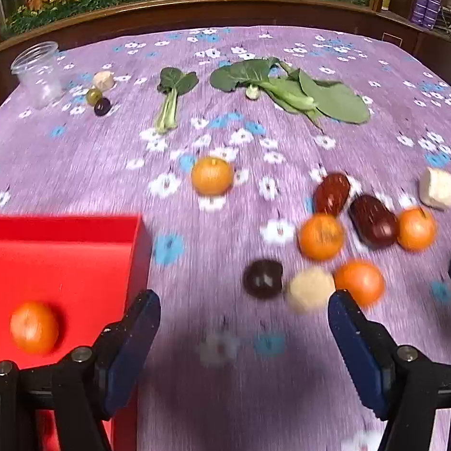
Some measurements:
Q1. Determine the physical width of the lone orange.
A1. Approx. 34 millimetres.

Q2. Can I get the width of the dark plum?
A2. Approx. 25 millimetres.

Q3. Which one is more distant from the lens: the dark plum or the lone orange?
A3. The lone orange.

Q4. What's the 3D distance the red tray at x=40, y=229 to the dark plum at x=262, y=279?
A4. Approx. 170 millimetres.

